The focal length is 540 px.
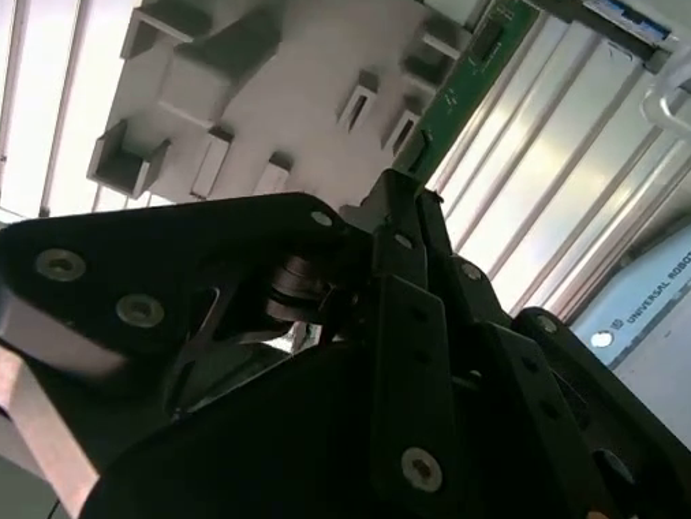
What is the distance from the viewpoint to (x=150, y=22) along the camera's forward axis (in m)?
0.32

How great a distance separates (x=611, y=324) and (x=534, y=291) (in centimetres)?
6.6

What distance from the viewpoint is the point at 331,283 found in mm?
117

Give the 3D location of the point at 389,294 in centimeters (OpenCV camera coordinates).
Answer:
(0.8, 0.6, 9.7)

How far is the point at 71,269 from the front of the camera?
0.08 m

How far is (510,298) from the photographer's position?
1.534 ft

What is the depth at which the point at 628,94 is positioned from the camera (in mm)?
365

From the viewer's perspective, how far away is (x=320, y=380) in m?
0.08

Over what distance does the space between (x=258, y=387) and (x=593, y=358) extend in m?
0.08

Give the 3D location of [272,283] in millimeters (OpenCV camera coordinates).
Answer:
(-15, 5, 114)

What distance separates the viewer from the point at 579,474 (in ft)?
0.24

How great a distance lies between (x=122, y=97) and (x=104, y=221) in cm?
34.0

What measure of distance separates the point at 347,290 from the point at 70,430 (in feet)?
0.21

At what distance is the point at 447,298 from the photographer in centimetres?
12.3

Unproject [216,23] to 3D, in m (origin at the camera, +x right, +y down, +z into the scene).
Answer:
(-0.085, -0.156, 0.354)

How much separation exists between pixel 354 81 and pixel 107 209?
0.763 ft

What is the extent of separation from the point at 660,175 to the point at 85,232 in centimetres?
42.3

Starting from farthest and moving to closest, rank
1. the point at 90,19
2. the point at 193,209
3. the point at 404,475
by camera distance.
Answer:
the point at 90,19, the point at 193,209, the point at 404,475

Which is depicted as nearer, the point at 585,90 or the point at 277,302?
the point at 277,302

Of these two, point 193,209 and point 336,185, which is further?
point 336,185

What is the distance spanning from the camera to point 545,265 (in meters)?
0.45

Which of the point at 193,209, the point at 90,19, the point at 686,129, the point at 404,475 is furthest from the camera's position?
the point at 90,19

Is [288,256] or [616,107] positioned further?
[616,107]
